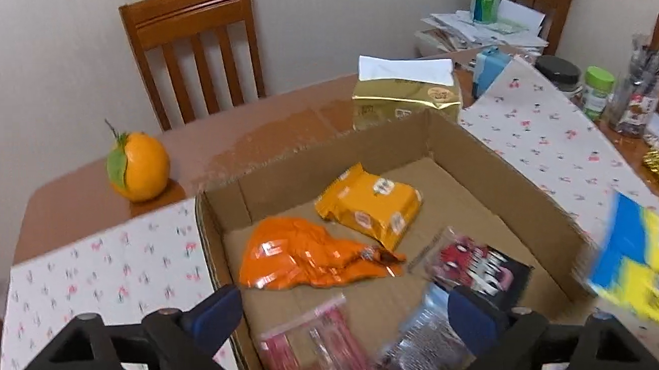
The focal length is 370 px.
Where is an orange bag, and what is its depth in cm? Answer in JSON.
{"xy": [299, 261], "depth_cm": 29.5}
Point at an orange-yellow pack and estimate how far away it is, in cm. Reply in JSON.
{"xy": [369, 206], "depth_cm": 32.1}
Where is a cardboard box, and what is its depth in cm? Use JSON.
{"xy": [526, 186], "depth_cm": 28.4}
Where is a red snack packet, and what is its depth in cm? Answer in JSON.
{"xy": [318, 346], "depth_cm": 22.9}
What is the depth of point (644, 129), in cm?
43.7
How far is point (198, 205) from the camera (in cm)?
28.7
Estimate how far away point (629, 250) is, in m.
0.135
